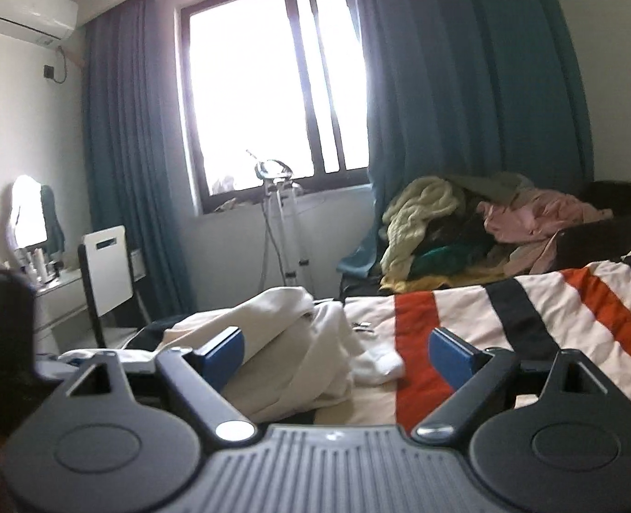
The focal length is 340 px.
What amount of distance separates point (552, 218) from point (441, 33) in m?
1.169

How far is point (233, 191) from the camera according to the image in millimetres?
2045

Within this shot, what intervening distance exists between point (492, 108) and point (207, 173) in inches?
69.16

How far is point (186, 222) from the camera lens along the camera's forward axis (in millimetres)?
2016

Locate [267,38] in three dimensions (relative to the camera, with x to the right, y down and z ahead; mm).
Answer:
(-326, -1380, 1860)

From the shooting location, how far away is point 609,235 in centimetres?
94.4

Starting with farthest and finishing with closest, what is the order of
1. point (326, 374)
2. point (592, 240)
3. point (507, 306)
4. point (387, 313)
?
point (592, 240) → point (387, 313) → point (507, 306) → point (326, 374)

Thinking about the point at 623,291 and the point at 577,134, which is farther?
the point at 577,134

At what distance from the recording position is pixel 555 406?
0.176 ft

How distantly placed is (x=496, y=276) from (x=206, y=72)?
2055 mm

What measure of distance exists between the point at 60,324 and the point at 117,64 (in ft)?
5.471

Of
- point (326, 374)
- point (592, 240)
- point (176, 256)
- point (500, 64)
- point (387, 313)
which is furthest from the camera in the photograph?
point (176, 256)

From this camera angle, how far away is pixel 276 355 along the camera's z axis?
0.476 m

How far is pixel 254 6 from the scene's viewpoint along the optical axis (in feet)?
5.962

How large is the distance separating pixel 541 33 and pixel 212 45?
82.65 inches

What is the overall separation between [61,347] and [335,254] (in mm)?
1551

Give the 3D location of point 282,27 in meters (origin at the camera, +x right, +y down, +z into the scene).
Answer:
(-0.234, -1.449, 1.831)

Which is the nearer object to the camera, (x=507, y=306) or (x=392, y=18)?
(x=507, y=306)

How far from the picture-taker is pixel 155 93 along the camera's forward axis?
180.1cm

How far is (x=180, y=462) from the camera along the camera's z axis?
46 millimetres

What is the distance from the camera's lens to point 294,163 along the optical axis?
2.026 m

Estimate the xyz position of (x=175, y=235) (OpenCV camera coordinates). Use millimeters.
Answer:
(-857, -126, 1979)

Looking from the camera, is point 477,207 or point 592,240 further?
point 477,207
